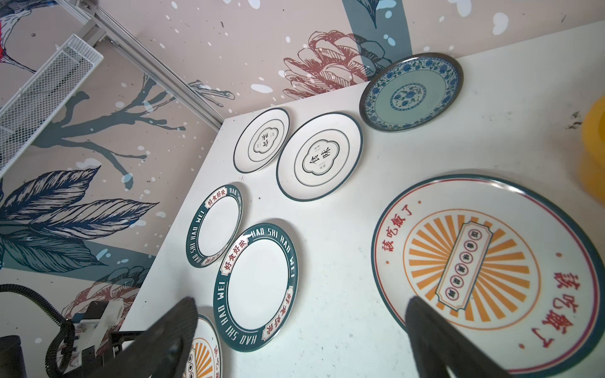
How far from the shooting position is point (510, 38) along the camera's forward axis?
1.009ft

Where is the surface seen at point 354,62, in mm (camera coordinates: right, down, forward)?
(107, -231, 425)

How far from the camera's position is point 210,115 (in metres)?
0.74

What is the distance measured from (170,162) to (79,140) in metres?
0.20

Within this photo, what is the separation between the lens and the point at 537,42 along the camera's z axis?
0.926 ft

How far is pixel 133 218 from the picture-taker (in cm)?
60.5

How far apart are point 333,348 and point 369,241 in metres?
0.13

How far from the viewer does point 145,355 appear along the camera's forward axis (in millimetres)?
65

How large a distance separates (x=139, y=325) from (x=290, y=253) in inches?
17.40

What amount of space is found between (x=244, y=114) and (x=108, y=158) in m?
0.38

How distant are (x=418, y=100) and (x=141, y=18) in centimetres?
64.3

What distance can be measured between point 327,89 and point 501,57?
0.991 ft

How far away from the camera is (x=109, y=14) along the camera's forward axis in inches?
20.52

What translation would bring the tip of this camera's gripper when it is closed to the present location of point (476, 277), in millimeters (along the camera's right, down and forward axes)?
(178, 36, 120)

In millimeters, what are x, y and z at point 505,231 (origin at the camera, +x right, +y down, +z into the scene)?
(210, 44, 217)

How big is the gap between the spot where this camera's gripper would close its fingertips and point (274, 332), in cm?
23.9

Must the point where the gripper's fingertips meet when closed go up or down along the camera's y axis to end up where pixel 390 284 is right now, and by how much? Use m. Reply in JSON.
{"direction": "down", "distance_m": 0.056}

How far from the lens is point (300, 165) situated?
0.42m

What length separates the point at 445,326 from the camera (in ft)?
0.24

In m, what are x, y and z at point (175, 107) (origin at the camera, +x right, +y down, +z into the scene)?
(-0.402, -0.234, 0.676)

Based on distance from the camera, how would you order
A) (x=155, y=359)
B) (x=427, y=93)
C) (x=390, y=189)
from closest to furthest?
(x=155, y=359) < (x=390, y=189) < (x=427, y=93)

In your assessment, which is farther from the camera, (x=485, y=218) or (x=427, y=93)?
(x=427, y=93)

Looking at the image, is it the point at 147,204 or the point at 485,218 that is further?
the point at 147,204

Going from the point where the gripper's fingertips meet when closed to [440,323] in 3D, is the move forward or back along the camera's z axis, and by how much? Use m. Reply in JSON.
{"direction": "back", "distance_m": 0.018}

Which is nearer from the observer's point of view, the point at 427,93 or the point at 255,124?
the point at 427,93

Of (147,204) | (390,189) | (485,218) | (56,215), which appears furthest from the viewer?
(147,204)

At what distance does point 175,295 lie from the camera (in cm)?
46.7
